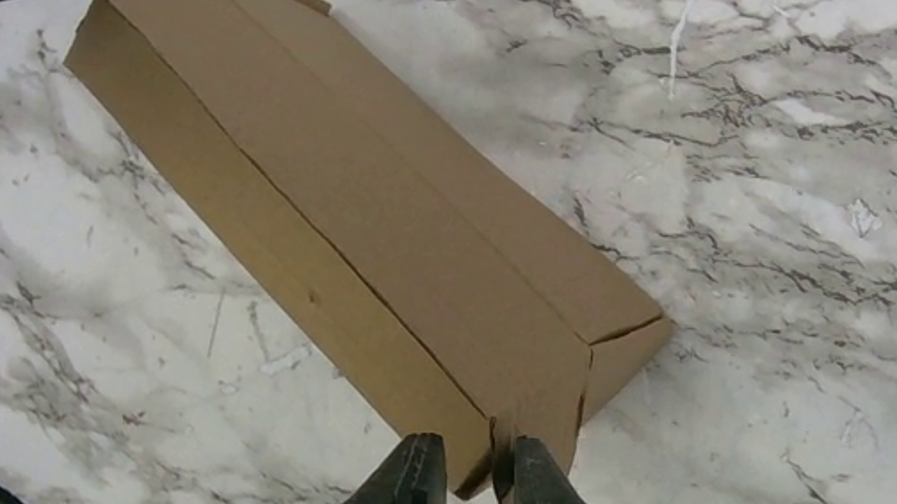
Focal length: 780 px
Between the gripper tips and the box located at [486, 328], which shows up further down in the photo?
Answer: The gripper tips are further down in the photo.
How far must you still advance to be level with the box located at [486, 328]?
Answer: Estimated 3 cm.
